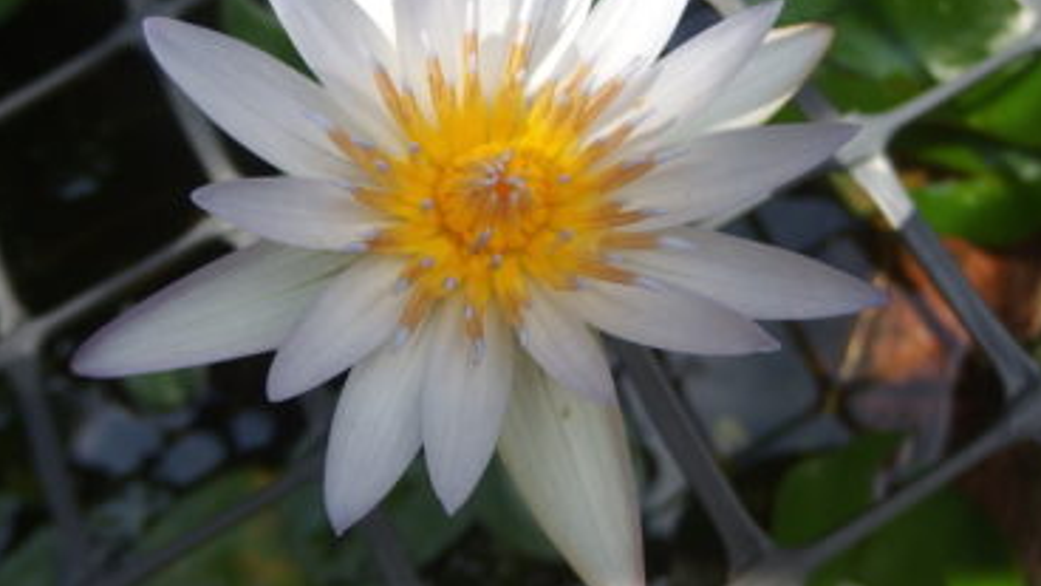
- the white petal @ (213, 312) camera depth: 245 millimetres.
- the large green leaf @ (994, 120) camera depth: 329 millimetres.
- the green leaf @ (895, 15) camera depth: 330 millimetres.
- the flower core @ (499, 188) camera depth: 248 millimetres.
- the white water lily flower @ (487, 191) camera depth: 248 millimetres.
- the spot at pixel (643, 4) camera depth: 248 millimetres.
